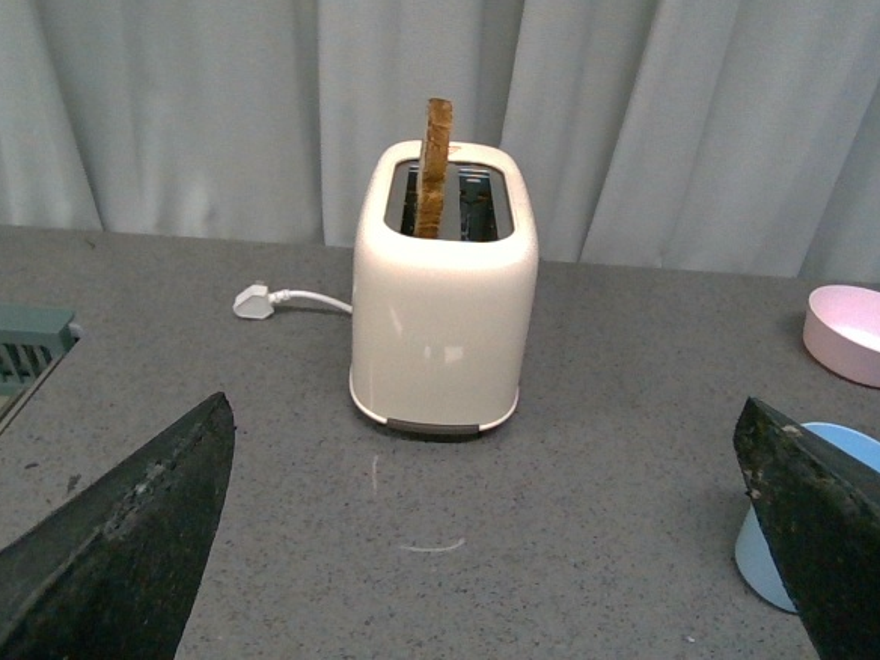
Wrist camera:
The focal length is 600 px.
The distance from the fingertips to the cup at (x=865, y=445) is 38 cm.
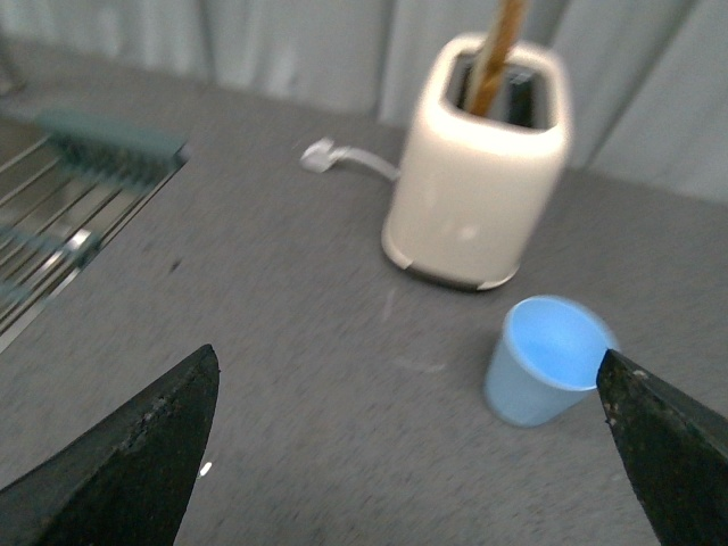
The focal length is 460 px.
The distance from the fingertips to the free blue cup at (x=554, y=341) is 30 cm.
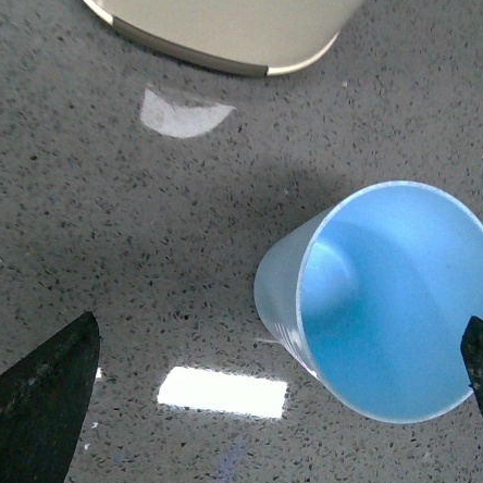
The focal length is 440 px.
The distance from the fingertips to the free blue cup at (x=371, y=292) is 12 cm.
